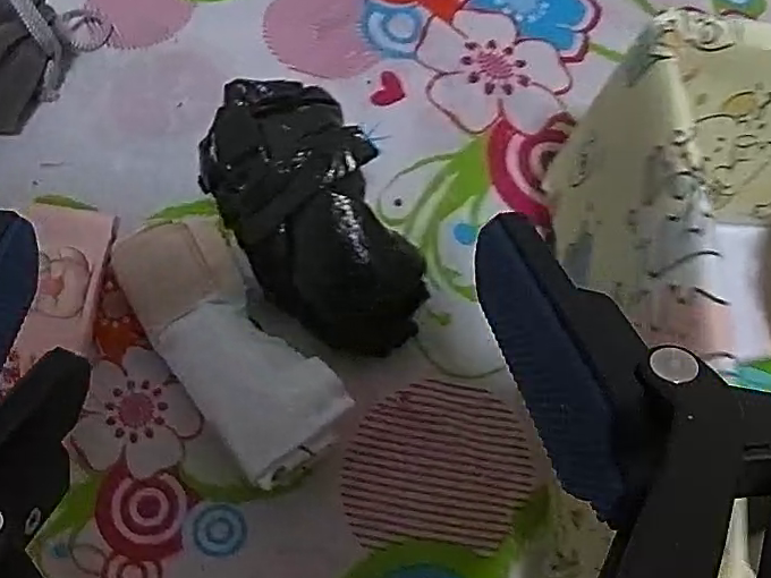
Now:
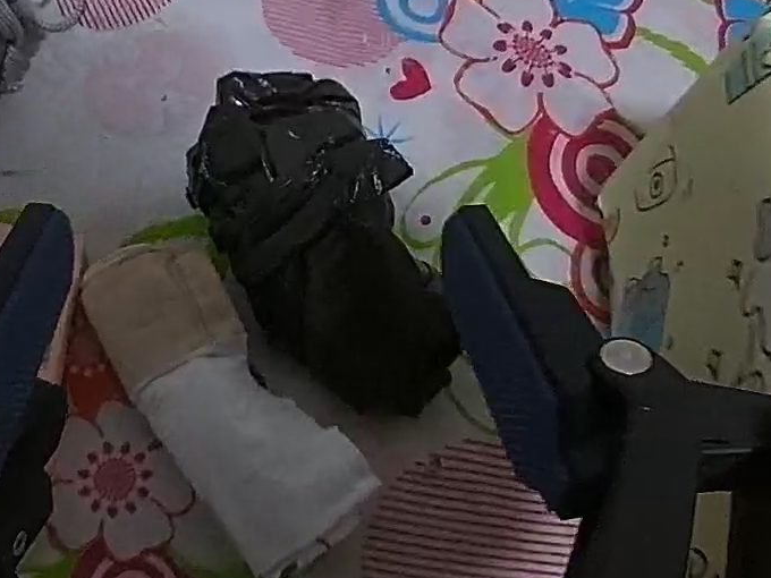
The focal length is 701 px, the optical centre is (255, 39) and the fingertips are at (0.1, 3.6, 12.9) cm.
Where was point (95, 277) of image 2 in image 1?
[122, 245]
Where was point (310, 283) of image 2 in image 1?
[296, 245]
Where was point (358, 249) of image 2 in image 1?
[336, 217]
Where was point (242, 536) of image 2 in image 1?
[240, 448]
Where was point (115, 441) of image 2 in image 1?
[137, 379]
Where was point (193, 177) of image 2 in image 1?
[204, 163]
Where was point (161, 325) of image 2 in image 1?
[176, 280]
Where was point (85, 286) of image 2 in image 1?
[113, 253]
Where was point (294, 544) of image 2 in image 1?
[281, 450]
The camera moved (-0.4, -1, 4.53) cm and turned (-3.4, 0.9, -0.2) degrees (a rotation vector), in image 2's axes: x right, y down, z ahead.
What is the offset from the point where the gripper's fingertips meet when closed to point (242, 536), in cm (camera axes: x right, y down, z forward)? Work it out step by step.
Match in image 1: (240, 448)
Lens distortion: too large to triangulate
Estimated depth ≈ 12.5 cm
Right of the camera ≈ -0.3 cm
Down from the camera ≈ 10.9 cm
Offset = (right, down, depth) - fingertips = (-0.3, 10.9, 12.5) - (0.1, 3.6, 12.9) = (-0.4, 7.3, -0.4) cm
Between the fingers? no
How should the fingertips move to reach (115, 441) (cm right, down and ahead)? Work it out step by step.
Match in image 1: (137, 379)
Lens distortion: too large to triangulate
Estimated depth ≈ 15.6 cm
Right of the camera ≈ -3.6 cm
Down from the camera ≈ 10.3 cm
Offset = (right, down, depth) - fingertips = (-3.6, 10.3, 15.6) - (0.1, 3.6, 12.9) = (-3.7, 6.7, 2.7) cm
Between the fingers? no
